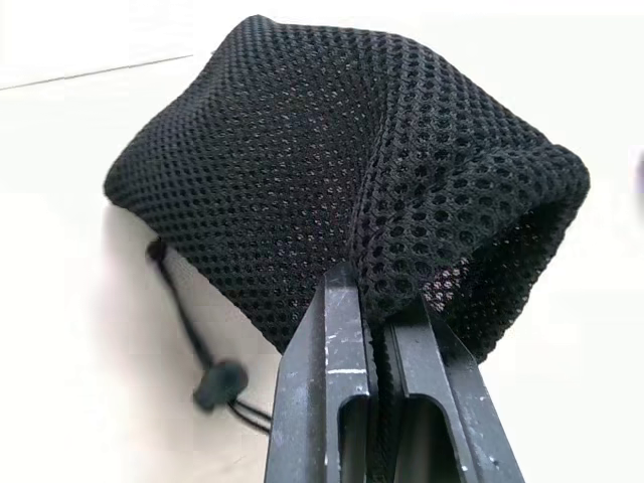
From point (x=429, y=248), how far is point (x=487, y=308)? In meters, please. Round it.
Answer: ~0.04 meters
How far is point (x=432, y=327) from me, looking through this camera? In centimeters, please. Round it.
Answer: ~7 centimeters
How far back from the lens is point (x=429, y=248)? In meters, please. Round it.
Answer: ~0.07 meters
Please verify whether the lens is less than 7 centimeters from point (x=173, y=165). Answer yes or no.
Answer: no
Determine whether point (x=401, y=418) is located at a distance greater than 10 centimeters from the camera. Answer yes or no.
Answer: no
